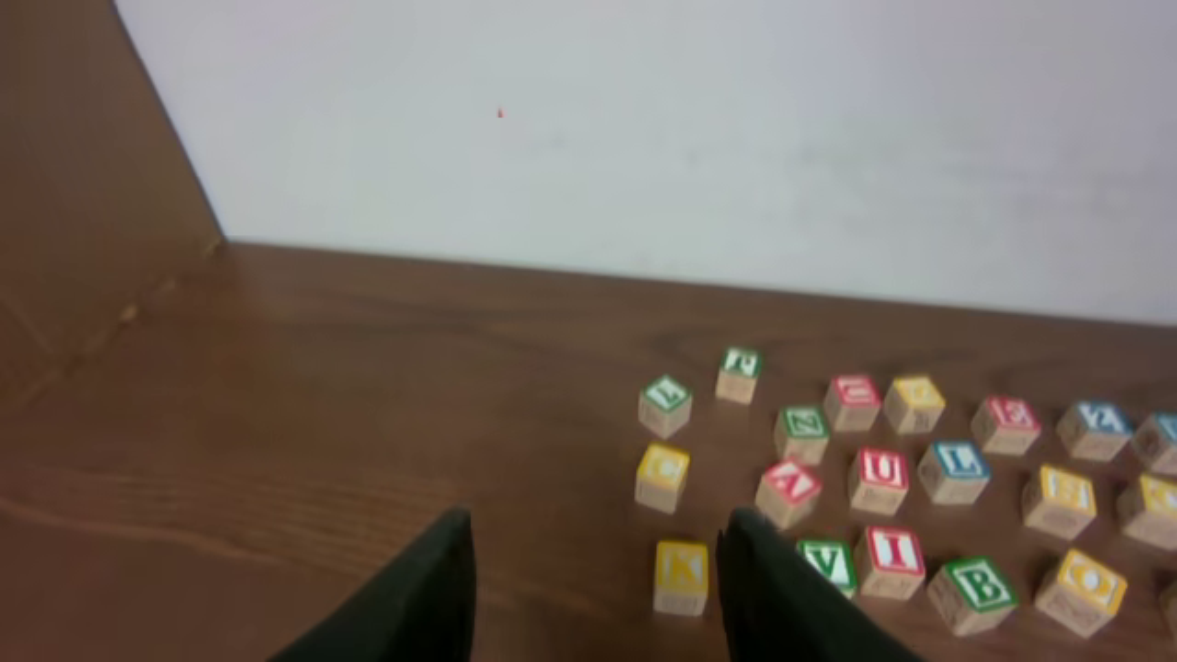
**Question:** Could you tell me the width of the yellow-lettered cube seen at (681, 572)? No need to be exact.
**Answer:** Approx. 0.03 m.

